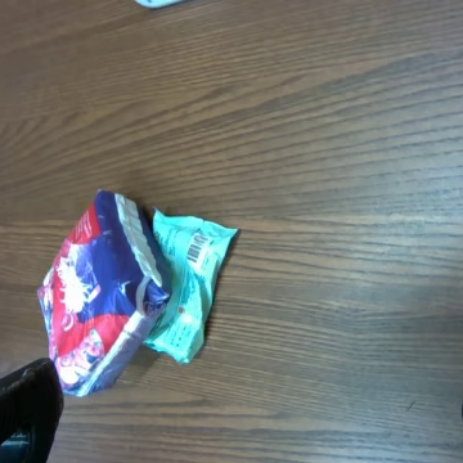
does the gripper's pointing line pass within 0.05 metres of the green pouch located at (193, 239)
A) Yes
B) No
B)

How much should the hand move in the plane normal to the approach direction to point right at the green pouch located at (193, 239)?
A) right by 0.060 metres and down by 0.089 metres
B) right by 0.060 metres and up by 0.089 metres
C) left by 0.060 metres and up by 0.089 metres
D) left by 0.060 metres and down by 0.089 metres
D)

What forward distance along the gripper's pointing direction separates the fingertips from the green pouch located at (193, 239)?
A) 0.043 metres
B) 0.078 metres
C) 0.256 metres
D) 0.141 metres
C)

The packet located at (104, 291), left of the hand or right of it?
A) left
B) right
A)

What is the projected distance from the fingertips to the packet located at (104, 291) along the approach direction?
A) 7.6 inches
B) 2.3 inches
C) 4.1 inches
A)

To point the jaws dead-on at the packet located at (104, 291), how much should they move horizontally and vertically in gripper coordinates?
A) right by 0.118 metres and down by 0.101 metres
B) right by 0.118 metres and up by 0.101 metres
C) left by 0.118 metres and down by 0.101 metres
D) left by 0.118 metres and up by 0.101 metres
C)

